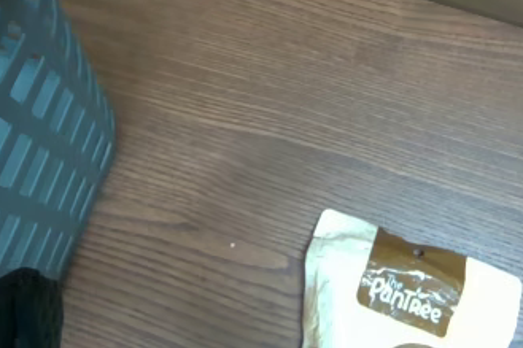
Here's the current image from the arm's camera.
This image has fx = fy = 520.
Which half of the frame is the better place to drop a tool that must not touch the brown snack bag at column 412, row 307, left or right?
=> left
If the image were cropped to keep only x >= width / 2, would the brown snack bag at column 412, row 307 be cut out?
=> no
